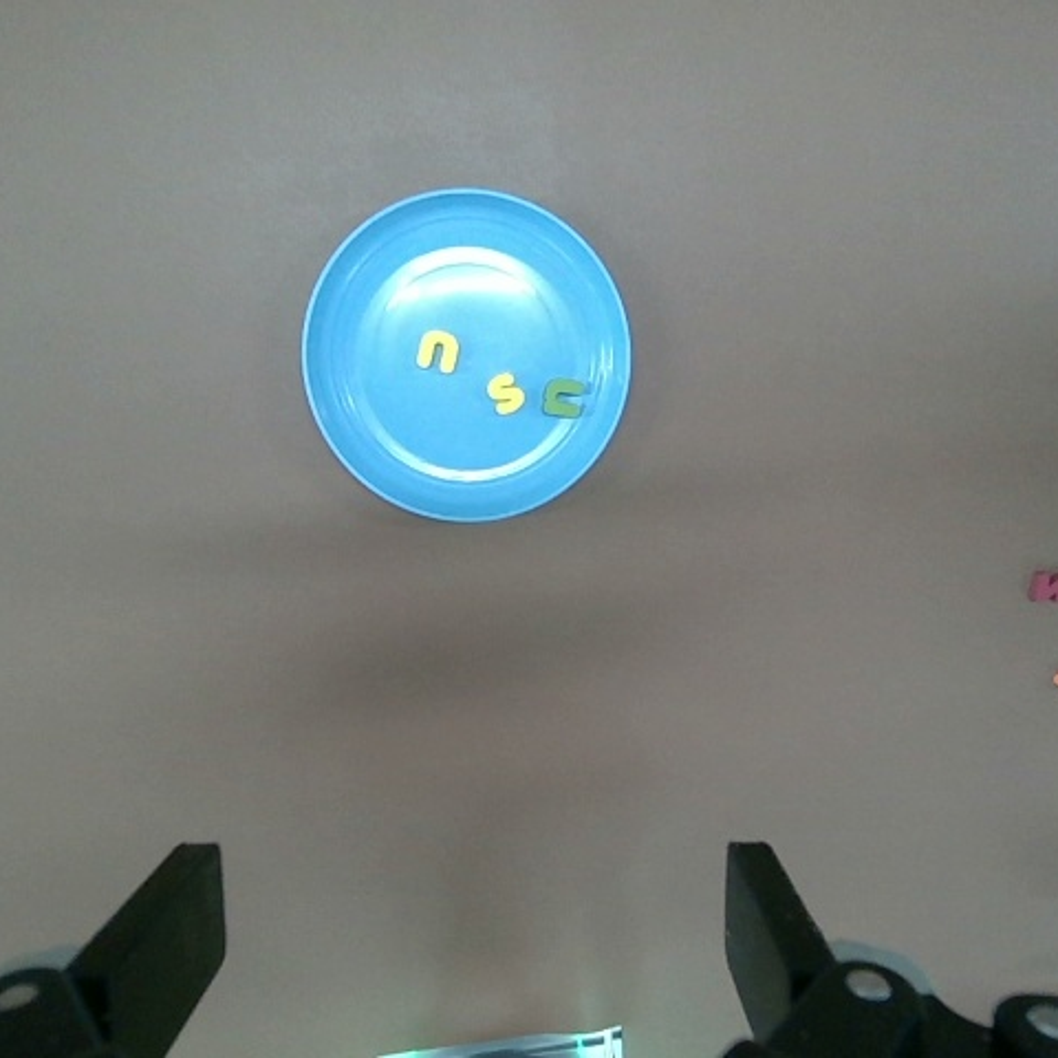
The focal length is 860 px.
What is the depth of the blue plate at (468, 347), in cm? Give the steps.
True size ≈ 19.7 cm
Opposite edges: (466, 190), (466, 521)
Size in the image = 521 − 190 = 331 px
Distance = focal length × true size ÷ size in the image = 860 × 19.7 ÷ 331 = 51.2 cm
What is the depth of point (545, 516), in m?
0.568
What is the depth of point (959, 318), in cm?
56.3
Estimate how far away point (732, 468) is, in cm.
57.2
